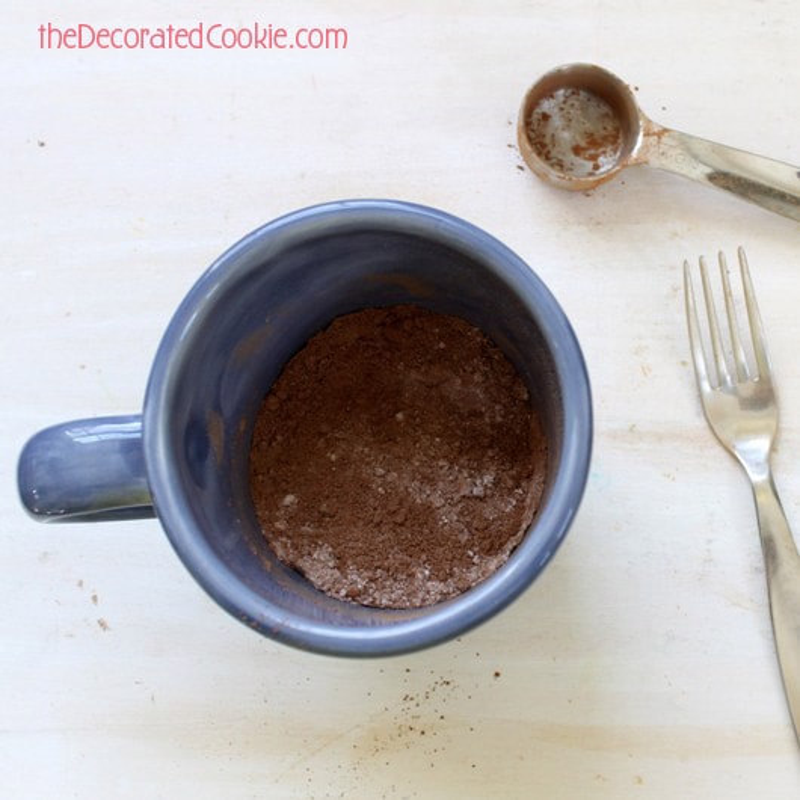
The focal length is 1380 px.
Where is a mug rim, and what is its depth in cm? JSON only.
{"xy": [443, 612], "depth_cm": 29.9}
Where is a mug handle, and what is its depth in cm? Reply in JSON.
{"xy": [86, 471], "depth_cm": 31.2}
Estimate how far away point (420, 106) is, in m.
0.39
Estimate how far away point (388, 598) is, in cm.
33.6
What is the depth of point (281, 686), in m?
0.37
